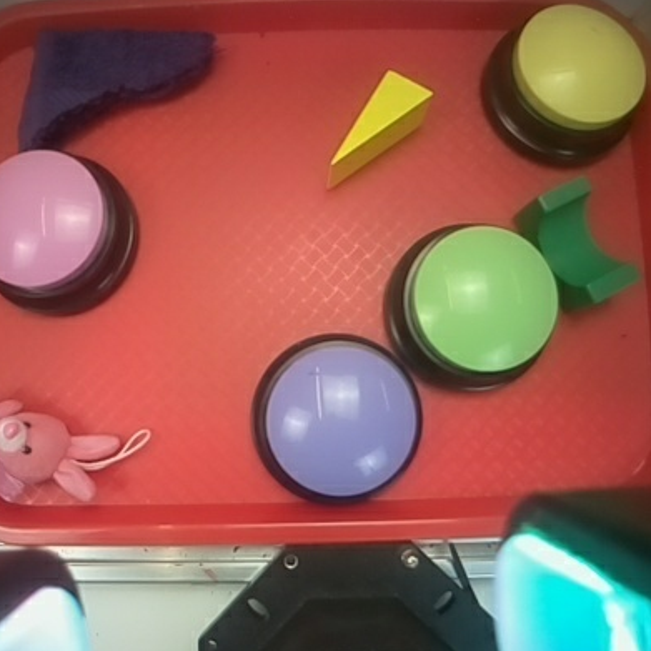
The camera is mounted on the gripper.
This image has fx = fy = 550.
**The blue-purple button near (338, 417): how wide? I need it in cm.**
8.1 centimetres

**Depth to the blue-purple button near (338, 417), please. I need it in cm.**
25.5 centimetres

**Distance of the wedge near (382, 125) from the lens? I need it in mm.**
277 millimetres

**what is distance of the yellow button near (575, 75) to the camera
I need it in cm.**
26.9 centimetres

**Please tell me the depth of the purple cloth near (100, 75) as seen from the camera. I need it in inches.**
11.5 inches

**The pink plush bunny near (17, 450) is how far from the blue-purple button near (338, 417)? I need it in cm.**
15.5 centimetres

